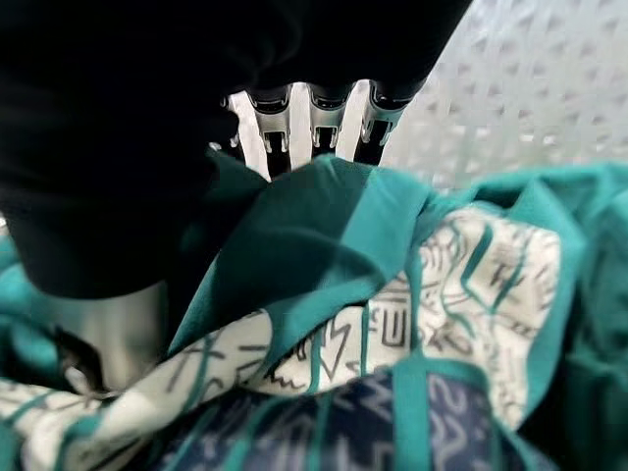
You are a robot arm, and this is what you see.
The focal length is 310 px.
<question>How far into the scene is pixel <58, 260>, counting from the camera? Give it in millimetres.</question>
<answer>60 millimetres</answer>
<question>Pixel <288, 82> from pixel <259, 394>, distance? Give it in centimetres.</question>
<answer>7.9 centimetres</answer>
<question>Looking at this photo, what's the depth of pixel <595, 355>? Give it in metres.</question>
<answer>0.081 metres</answer>
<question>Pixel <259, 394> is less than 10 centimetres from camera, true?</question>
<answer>Yes</answer>
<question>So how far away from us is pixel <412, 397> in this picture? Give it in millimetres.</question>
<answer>68 millimetres</answer>
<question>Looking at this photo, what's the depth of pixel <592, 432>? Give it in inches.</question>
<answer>2.9 inches</answer>
